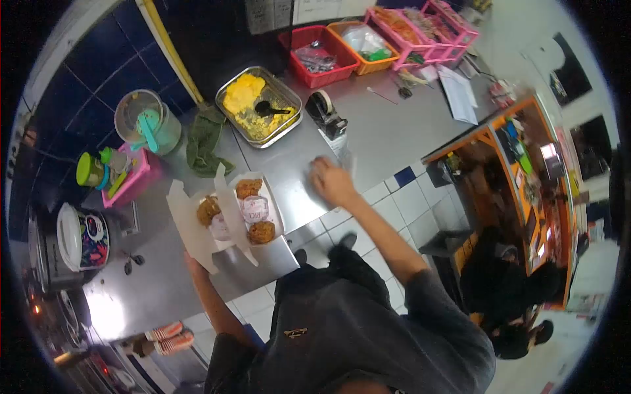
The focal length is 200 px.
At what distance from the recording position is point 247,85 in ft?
2.01

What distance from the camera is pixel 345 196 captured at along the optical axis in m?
0.47

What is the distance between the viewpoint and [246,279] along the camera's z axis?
0.59 m

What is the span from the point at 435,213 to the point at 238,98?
5.331ft

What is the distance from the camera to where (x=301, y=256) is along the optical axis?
1368mm

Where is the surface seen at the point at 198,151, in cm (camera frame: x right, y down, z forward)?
(-37.8, -14.2, 55.8)

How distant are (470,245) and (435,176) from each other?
0.67 m

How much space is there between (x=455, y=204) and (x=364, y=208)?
1614 mm

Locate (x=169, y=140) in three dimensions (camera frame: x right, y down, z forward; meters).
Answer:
(-0.532, -0.200, 0.569)

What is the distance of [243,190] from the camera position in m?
0.55

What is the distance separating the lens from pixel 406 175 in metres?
1.56

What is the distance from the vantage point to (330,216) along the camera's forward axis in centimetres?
148.7

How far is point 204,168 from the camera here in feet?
1.83

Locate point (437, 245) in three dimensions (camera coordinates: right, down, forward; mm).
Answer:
(1047, 426, 1486)

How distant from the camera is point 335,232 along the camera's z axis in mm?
1412
